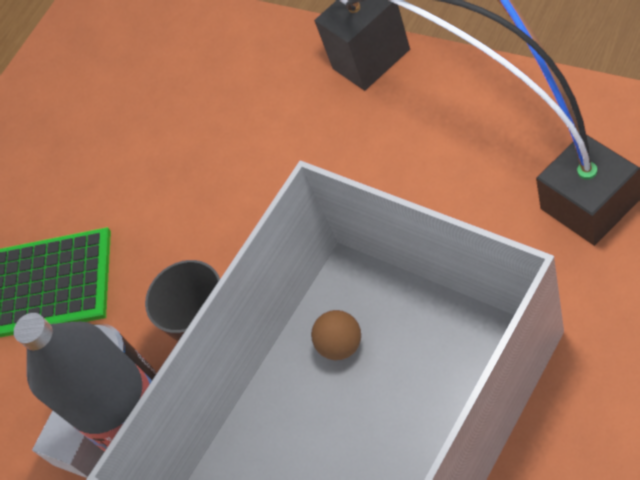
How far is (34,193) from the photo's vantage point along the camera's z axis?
1442 mm

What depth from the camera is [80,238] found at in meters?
1.359

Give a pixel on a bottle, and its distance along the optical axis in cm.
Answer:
(81, 375), 97.2 cm

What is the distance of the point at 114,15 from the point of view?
1.584m

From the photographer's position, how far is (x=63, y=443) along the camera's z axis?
1.167m

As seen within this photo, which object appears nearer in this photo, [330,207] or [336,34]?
[330,207]

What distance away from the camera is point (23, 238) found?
4.613ft

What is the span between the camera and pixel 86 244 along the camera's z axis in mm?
1355

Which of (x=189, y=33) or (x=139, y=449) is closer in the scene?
(x=139, y=449)

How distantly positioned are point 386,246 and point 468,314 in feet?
0.396

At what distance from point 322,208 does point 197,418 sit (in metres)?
0.277

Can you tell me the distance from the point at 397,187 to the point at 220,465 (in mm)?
401

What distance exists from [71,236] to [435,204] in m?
0.480

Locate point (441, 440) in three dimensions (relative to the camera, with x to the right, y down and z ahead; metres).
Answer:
(0.130, 0.214, 1.111)

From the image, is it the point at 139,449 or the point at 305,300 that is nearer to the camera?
the point at 139,449

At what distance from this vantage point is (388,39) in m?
1.352

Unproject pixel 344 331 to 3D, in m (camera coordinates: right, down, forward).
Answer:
(0.027, 0.101, 1.149)

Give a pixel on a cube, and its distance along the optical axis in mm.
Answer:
(67, 447), 1163 mm

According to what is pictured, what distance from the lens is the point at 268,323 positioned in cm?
119.3
